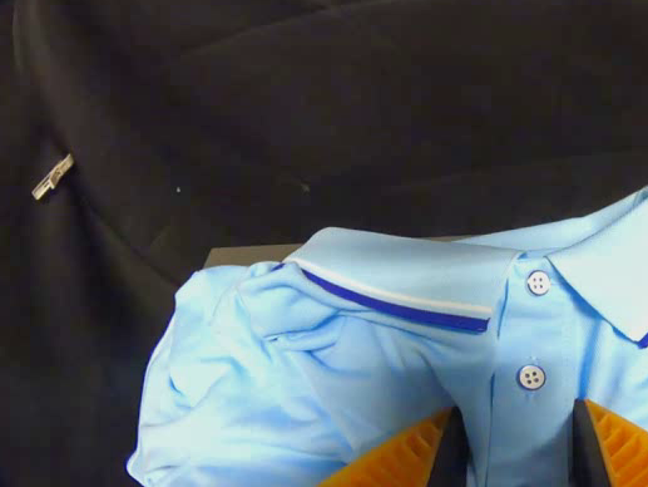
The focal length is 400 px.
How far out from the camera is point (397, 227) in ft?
2.633

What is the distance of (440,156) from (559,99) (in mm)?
223

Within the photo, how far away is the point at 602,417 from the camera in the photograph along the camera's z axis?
0.095 meters

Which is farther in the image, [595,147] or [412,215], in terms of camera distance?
[412,215]

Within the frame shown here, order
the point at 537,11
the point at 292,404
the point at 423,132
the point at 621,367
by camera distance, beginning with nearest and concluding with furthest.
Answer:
the point at 621,367 < the point at 292,404 < the point at 537,11 < the point at 423,132

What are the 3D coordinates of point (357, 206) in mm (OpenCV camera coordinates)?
(64, -80, 775)

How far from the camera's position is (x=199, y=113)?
0.664m

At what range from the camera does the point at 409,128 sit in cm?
61.1

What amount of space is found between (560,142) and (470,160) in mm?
158

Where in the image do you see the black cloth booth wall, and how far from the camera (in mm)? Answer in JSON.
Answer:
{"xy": [461, 98], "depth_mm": 547}

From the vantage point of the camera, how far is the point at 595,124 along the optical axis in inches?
20.06

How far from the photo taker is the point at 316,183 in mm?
746

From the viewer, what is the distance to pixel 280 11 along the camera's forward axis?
0.490 m

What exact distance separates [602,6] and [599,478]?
0.600 m

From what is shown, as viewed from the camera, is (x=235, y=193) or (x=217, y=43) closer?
(x=217, y=43)

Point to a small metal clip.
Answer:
(52,176)

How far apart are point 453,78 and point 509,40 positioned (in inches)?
4.12

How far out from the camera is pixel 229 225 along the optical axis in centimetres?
89.6

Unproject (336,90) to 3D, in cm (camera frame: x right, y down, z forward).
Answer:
(-0.1, -25.9, 58.3)
